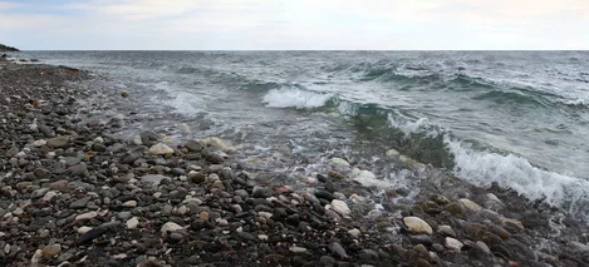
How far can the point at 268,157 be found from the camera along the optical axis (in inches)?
240

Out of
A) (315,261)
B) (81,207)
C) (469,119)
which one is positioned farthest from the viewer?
(469,119)

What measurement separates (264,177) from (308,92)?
7057mm

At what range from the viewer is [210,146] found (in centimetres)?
652

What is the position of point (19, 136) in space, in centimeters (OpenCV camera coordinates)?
(-441, 4, 625)

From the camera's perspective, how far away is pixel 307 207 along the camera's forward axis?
4.15 m

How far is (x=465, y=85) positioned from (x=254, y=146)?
10520 mm

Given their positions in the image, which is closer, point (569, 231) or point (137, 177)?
point (569, 231)

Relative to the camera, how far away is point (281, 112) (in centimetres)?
1028

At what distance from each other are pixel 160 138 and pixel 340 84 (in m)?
10.2

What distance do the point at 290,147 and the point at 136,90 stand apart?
9191mm

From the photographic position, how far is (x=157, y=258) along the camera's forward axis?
10.3 ft

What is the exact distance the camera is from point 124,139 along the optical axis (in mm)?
6716

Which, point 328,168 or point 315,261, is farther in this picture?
point 328,168

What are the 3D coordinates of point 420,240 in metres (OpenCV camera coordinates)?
(1.25, 1.06, 3.63)

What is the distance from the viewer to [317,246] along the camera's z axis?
11.0 ft

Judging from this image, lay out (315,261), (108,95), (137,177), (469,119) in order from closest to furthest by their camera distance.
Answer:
1. (315,261)
2. (137,177)
3. (469,119)
4. (108,95)

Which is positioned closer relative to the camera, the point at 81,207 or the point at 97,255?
the point at 97,255

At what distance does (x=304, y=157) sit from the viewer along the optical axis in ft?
20.1

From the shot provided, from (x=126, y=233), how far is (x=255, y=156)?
287 cm

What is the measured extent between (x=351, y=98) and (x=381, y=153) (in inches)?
197

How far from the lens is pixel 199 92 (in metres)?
14.4

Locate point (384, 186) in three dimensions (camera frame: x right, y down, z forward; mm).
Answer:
(1232, 716, 4995)
